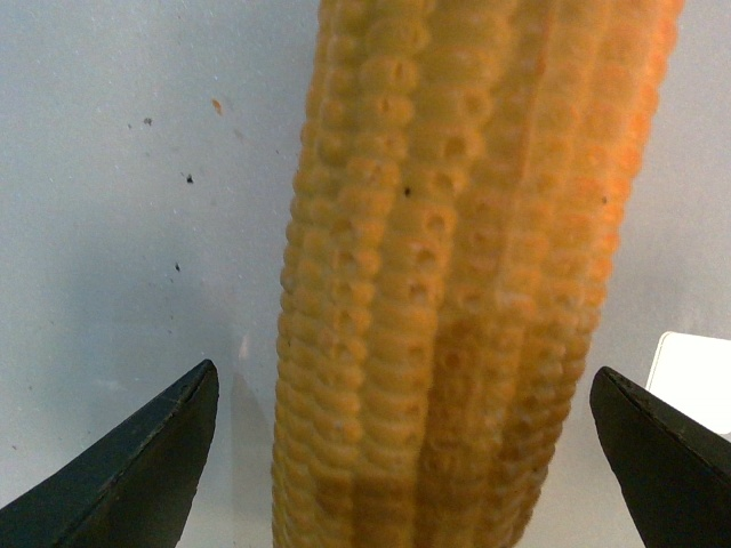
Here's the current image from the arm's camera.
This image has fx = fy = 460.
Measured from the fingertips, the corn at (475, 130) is 0.059m away.
